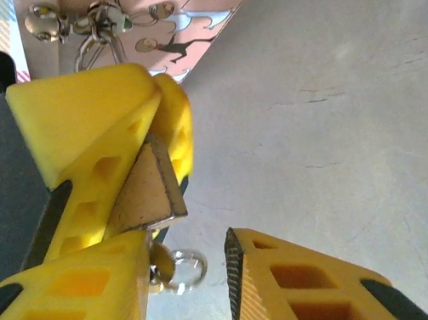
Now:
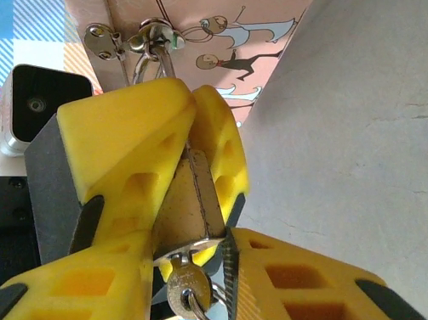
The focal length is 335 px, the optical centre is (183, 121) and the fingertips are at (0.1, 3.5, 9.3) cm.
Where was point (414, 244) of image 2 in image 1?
[305, 211]
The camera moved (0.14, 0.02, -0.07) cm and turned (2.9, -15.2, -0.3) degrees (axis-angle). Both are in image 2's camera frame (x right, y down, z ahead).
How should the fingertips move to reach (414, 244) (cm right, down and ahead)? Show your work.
Match in image 1: (305, 211)
Lens distortion: small
Corrected for the turn = (305, 211) rotated by (-2.9, 15.2, 0.3) degrees = (422, 246)
Disparity in x = 422 − 414 = 8 px, too small to triangulate
Estimated depth ≈ 12.2 cm
Right of the camera = (x − centre x) × depth ÷ focal length = (414 − 183) × 12.2 ÷ 335 = 8.4 cm
Down from the camera = (y − centre y) × depth ÷ focal length = (244 − 121) × 12.2 ÷ 335 = 4.5 cm
Offset = (right, down, depth) − fingertips = (8.4, 4.5, 12.2) − (0.1, 3.5, 9.3) = (8.3, 1.0, 2.9) cm
Between the fingers? no
